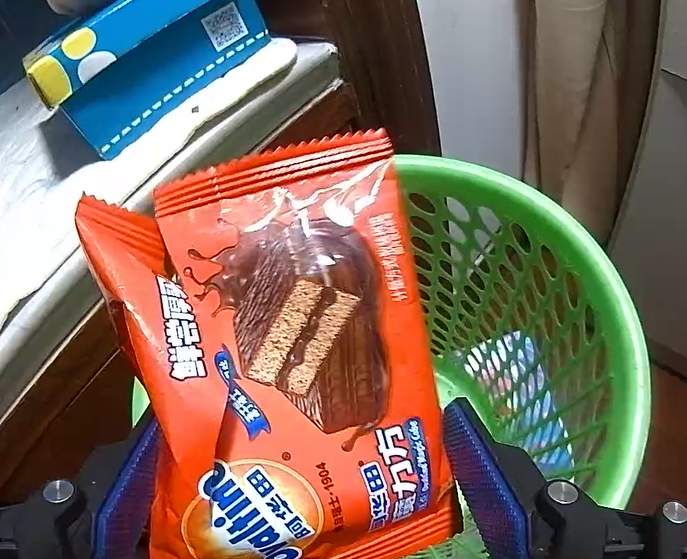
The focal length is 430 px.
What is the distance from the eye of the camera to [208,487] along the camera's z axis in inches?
3.19

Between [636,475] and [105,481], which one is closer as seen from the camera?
[105,481]

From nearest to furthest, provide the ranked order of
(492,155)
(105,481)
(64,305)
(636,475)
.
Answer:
1. (105,481)
2. (636,475)
3. (64,305)
4. (492,155)

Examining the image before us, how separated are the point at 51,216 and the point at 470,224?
11.05 inches

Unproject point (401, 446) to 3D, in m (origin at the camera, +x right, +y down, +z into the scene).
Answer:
(0.014, 0.039, 0.096)

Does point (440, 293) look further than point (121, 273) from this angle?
Yes

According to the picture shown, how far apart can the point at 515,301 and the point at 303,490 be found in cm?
24.9

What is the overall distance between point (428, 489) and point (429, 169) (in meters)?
0.205

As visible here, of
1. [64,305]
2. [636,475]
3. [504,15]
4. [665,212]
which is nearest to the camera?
[636,475]

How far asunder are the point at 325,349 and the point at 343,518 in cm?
4.0

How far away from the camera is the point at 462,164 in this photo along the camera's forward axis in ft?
0.835

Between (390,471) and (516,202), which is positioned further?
(516,202)

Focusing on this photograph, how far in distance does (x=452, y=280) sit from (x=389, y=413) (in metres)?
0.244

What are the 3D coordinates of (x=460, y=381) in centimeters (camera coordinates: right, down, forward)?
(12.1, 10.3, 42.4)

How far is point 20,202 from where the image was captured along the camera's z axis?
27.9 centimetres

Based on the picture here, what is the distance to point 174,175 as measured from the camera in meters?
0.241

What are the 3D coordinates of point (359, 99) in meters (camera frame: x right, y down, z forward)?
(0.014, -0.144, 0.326)

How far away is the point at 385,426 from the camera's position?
97 millimetres

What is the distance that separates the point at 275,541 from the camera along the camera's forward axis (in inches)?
3.20

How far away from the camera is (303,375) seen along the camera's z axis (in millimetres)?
94

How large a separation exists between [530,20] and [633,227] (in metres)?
0.306

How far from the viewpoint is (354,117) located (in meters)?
0.338

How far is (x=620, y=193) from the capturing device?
27.82 inches
